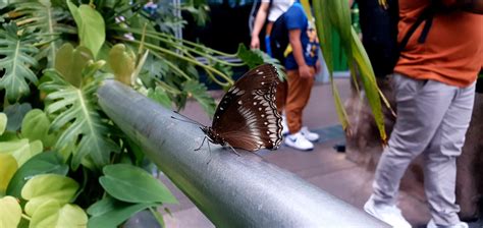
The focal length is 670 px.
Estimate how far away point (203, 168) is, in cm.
55.4
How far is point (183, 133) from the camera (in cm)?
59.5
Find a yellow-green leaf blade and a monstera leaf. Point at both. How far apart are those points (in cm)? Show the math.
Yellow-green leaf blade: at (48, 190), depth ≈ 79.4 cm
Monstera leaf: at (78, 119), depth ≈ 85.0 cm
Difference across the image ≈ 8.7 cm
Depth difference = 85.0 − 79.4 = 5.6 cm
Total distance = √(difference across the image² + depth difference²) = √(8.7² + 5.6²) = 10.3 cm
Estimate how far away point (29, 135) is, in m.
0.879
